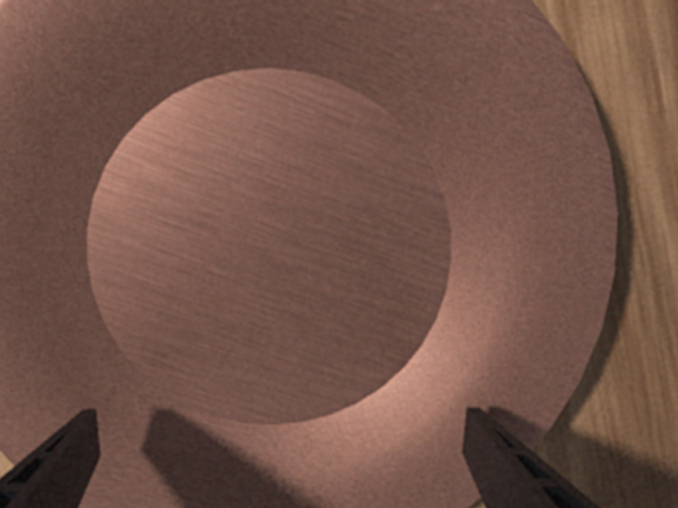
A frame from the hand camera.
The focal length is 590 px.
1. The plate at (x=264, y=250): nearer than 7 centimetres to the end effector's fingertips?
Yes.
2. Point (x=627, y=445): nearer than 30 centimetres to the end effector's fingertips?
Yes.
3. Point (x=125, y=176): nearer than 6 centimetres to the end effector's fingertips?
No.
